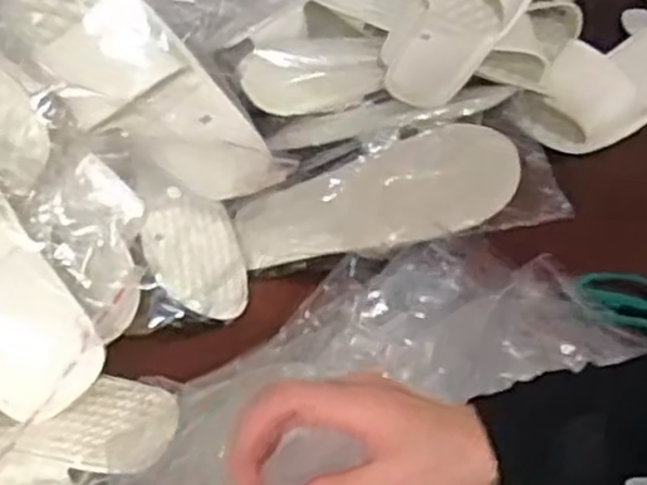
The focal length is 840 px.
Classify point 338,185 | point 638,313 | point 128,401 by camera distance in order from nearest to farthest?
1. point 128,401
2. point 638,313
3. point 338,185

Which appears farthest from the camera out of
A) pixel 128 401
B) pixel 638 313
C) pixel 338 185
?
pixel 338 185

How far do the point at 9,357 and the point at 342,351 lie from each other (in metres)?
0.233

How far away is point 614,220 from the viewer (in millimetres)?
827

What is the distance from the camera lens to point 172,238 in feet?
2.328

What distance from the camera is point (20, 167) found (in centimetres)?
61.0

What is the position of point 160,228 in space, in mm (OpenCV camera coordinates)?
(-137, -12, 706)

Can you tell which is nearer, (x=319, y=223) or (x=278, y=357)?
(x=278, y=357)

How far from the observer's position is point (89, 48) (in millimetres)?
639

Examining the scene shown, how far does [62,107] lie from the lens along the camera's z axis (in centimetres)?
64.9

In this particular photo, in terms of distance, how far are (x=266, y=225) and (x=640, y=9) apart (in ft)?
2.099

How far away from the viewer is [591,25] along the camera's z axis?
108.3 cm

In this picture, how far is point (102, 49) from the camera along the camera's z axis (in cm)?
64.0

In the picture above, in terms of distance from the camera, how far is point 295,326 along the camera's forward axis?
0.689 meters

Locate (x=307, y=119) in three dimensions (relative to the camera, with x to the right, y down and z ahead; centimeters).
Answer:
(-1.7, -13.3, 91.4)

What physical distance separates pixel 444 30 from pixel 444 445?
54.2cm

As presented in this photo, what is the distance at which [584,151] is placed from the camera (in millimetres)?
869

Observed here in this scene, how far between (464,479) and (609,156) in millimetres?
554

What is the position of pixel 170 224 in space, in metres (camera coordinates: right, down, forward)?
(-0.130, -0.015, 0.718)

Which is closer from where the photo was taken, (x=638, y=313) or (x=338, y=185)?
(x=638, y=313)

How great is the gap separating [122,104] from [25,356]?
0.212m

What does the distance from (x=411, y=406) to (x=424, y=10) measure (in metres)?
0.585
